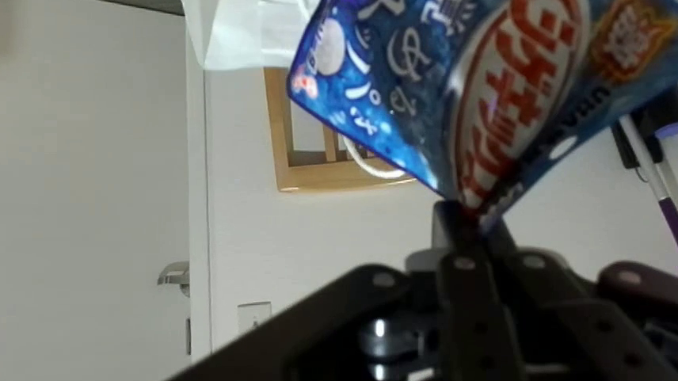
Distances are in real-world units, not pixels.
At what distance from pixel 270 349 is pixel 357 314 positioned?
0.018 metres

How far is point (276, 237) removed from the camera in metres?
1.383

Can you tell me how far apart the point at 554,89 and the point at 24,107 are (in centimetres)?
205.1

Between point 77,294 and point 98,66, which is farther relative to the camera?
point 98,66

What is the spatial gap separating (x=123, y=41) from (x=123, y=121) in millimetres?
320

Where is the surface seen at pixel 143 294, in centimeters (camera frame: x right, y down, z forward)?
(-61.3, 32.7, 186.2)

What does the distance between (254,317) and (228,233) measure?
0.677ft

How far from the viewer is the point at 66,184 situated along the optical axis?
1.855 metres

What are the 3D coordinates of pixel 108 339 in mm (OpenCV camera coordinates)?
(-694, 449, 1788)

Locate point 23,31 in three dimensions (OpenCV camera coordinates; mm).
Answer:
(-1040, -527, 1964)

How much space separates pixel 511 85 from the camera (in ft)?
0.432

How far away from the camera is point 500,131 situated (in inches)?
5.34

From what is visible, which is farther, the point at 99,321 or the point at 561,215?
the point at 99,321

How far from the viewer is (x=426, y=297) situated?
12.3 cm

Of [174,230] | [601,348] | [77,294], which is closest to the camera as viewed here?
[601,348]

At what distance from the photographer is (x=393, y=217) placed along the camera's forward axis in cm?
137.5

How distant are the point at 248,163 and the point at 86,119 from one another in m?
0.812

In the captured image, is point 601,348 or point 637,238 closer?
point 601,348

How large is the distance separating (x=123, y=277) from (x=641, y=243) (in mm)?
1478

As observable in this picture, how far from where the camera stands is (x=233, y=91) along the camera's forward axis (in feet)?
4.800

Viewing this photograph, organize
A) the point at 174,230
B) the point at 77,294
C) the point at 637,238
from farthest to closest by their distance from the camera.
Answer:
the point at 174,230 > the point at 77,294 > the point at 637,238

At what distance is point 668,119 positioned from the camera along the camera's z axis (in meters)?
1.164

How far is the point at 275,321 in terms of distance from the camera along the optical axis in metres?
0.108
